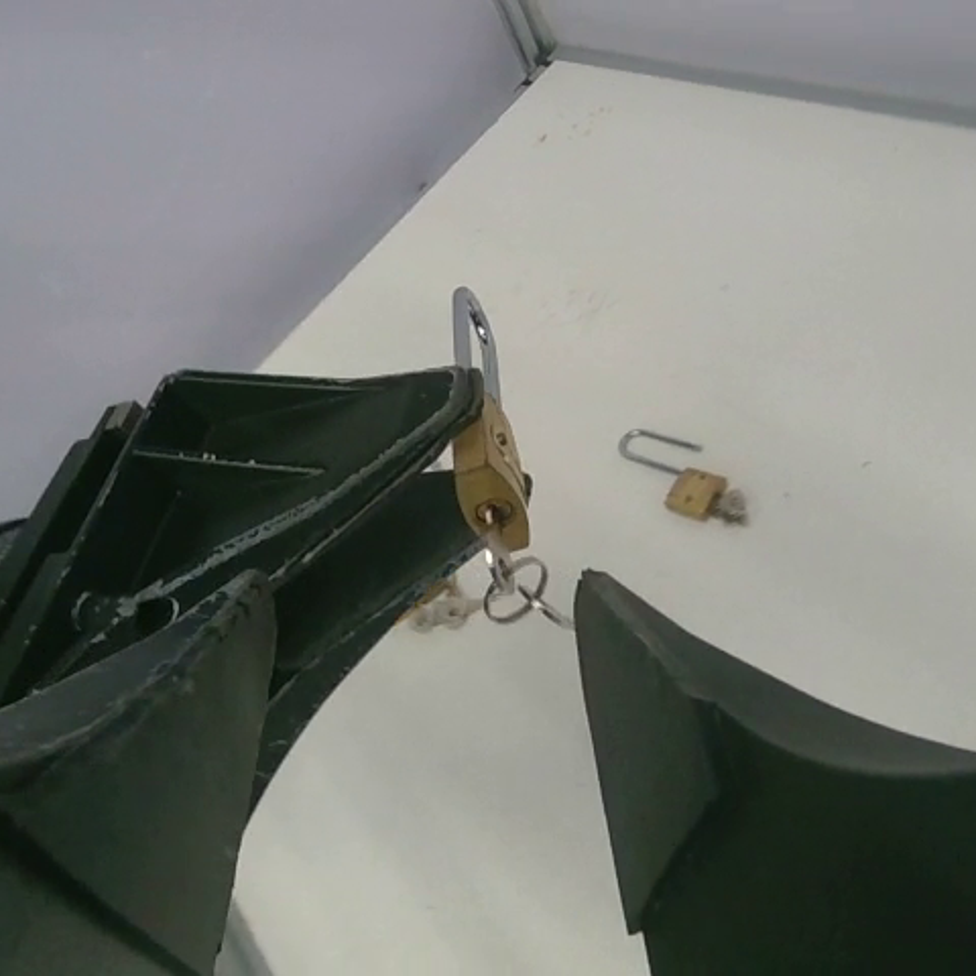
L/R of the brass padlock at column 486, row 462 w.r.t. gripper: right
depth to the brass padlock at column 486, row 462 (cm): 16.4
